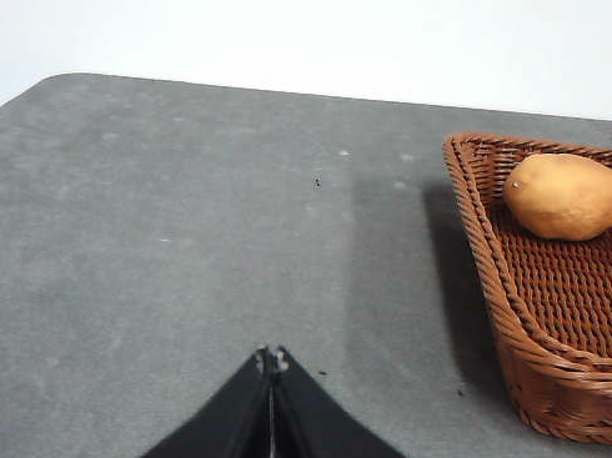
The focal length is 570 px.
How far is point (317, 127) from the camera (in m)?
0.630
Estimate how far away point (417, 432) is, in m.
0.274
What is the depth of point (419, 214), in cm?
46.4
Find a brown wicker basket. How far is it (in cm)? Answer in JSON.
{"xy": [575, 307], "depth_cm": 35.4}
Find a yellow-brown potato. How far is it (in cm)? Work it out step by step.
Pixel: (563, 195)
Opposite edges: (566, 154), (566, 238)
Size in the image = 238 - 154 = 84 px
Physical size ≈ 6.2 cm
Distance = focal length × physical size / size in the image = 570 × 6.2 / 84 = 42.1 cm
